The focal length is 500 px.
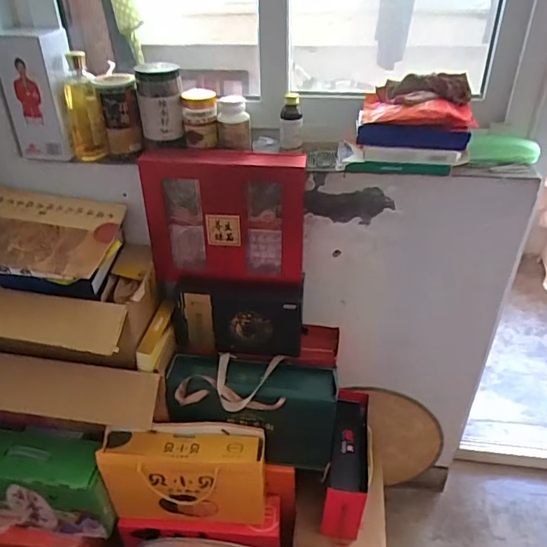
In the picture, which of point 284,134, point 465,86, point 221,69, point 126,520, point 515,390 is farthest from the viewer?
point 221,69

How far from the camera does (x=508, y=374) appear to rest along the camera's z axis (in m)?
1.967

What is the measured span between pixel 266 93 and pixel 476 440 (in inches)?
52.23

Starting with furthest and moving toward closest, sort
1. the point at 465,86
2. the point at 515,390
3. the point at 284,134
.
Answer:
the point at 515,390 → the point at 284,134 → the point at 465,86

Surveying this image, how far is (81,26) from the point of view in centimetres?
119.4

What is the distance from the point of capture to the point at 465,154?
0.931 m

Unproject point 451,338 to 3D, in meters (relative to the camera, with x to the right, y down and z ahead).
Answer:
(0.438, 0.159, 1.223)

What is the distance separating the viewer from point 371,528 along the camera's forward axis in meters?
1.201

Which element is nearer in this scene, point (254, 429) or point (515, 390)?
point (254, 429)

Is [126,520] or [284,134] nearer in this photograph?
[284,134]

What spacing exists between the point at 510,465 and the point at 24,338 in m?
1.496

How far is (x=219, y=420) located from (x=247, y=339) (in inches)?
7.56

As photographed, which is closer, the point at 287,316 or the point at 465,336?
the point at 287,316

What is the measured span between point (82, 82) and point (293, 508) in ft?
3.584

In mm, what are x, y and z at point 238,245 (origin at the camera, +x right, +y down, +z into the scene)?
(-72, -57, 1034)

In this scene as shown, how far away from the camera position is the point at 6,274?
0.941 meters

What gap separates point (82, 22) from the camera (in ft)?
3.879

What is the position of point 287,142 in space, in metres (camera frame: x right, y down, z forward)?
(0.028, -0.271, 1.028)

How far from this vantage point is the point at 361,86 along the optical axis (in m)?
2.438

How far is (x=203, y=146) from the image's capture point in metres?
1.016

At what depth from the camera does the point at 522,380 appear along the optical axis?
6.366 ft

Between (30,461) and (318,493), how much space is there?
0.685 meters

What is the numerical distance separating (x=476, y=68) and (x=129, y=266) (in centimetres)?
172.9
